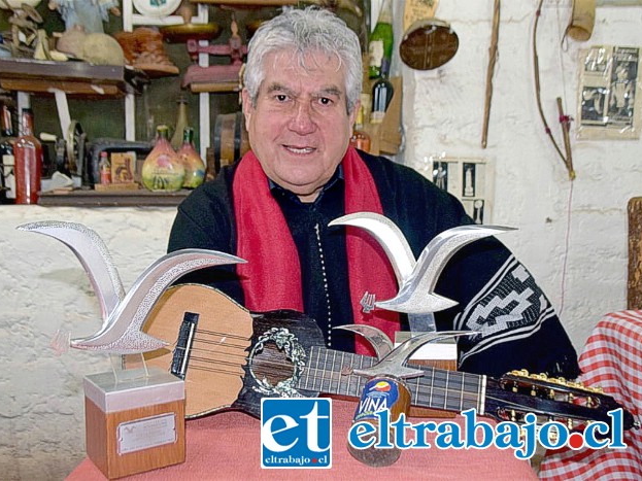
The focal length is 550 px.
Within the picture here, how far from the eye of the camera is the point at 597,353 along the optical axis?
122cm

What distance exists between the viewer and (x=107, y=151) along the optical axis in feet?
6.60

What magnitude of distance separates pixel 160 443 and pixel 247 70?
799mm

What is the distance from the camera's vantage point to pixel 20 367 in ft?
5.91

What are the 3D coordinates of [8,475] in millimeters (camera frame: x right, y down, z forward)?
(-1078, 811, 1889)

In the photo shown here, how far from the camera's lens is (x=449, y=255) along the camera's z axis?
0.87m

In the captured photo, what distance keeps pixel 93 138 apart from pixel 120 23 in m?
0.47

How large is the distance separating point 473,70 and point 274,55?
95 cm

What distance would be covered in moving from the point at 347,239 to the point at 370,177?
0.65ft

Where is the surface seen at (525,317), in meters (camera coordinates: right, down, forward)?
(0.40, 0.15, 1.08)

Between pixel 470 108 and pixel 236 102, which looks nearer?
pixel 470 108

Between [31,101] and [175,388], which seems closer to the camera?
[175,388]

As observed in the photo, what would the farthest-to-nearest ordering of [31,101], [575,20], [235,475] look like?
[31,101], [575,20], [235,475]

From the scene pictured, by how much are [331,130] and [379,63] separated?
36.9 inches

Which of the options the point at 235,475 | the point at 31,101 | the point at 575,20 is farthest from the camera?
the point at 31,101

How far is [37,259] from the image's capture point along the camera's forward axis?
1.77 m

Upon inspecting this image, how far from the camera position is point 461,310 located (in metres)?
1.17

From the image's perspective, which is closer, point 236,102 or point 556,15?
point 556,15

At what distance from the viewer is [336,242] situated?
126 cm

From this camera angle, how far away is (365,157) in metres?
1.43

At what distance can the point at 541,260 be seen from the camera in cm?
192

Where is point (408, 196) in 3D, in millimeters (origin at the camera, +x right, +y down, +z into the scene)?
(212, -107, 1320)

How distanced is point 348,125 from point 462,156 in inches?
30.0
